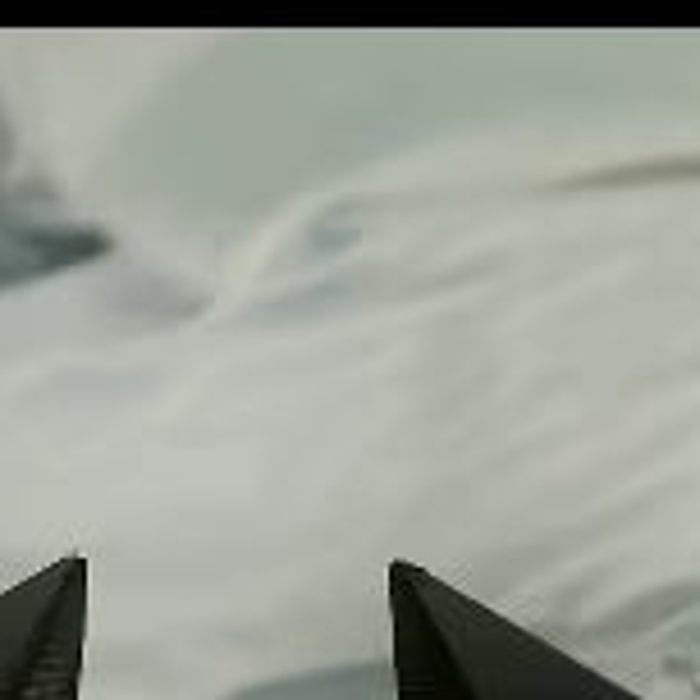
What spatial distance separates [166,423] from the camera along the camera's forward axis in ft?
0.846

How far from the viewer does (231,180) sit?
8.66 inches

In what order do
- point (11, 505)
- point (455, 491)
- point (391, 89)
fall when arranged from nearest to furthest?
point (391, 89) → point (11, 505) → point (455, 491)

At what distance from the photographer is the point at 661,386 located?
0.304m

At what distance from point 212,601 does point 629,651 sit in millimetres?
169

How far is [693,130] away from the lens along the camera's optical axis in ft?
0.814

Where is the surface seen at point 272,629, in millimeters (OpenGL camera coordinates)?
(-23, -84, -324)

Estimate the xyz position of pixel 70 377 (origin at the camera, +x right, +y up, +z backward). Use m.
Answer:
(-0.062, -0.006, -0.240)

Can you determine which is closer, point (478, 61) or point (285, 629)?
point (478, 61)

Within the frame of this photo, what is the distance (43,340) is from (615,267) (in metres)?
0.135

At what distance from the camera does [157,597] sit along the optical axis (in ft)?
0.979

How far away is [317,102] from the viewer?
21.4cm

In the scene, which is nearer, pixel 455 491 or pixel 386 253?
pixel 386 253

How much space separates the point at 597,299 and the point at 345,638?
0.441 feet

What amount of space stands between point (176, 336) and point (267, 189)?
0.133ft

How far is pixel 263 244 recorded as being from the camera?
0.233 m

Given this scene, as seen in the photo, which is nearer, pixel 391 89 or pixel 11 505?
pixel 391 89

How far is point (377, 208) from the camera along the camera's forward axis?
0.774ft

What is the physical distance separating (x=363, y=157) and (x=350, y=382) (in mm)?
62

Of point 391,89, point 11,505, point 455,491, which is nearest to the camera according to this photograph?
point 391,89

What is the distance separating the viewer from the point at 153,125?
0.207 m

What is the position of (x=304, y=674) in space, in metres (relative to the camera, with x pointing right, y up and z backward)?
(-0.014, -0.104, -0.345)

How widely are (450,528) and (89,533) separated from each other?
0.346 ft
